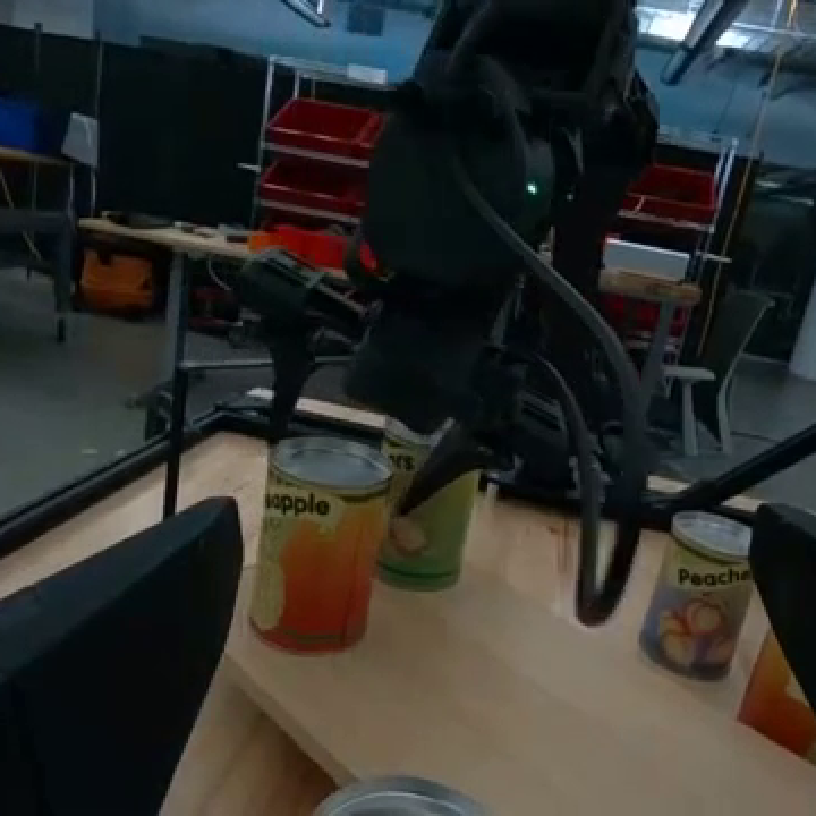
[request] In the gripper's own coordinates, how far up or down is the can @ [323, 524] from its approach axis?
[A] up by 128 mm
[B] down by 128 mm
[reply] B
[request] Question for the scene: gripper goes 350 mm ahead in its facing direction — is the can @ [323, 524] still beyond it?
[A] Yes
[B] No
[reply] B
